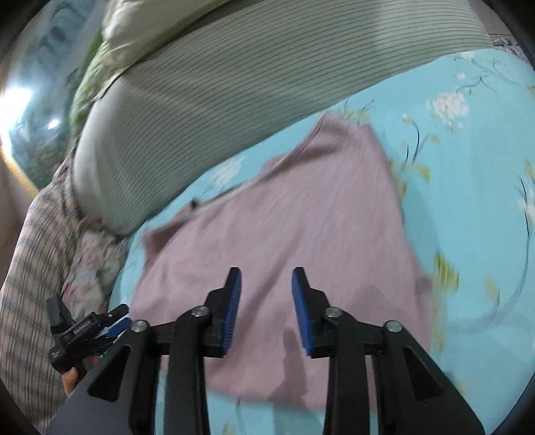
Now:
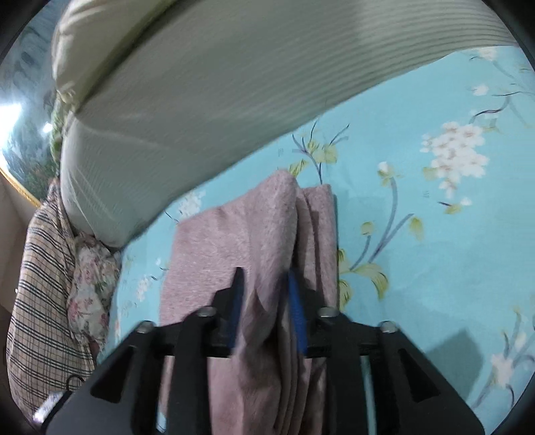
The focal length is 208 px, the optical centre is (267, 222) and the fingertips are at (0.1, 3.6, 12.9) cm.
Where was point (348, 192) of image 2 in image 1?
[384, 131]
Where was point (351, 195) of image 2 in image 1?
[387, 132]
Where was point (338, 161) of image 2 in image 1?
[370, 118]
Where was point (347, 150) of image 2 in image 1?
[376, 112]
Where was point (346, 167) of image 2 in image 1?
[378, 120]
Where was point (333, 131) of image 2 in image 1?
[362, 104]
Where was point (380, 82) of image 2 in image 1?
[389, 77]
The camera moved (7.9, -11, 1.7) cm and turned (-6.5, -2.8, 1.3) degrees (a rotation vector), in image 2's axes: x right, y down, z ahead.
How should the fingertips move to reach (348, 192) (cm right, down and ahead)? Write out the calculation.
Match in image 1: (384, 131)
Lens distortion: too large to triangulate
Depth ≈ 16.7 cm
Right of the camera ≈ 6.9 cm
Down from the camera ≈ -2.5 cm
From the fingertips = (right, down, depth) - fingertips = (6.9, -2.5, 16.7) - (0.1, 3.6, 12.9) = (6.8, -6.1, 3.8) cm
If I closed now, would that point be between the fingertips? no
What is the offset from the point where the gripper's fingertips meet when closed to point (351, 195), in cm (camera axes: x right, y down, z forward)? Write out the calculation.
Match in image 1: (387, 132)
Lens distortion: too large to triangulate
Depth ≈ 16.3 cm
Right of the camera ≈ 7.0 cm
Down from the camera ≈ -2.3 cm
From the fingertips = (right, down, depth) - fingertips = (7.0, -2.3, 16.3) - (0.1, 3.6, 12.9) = (6.9, -5.9, 3.4) cm
If I closed now, would that point be between the fingertips? no
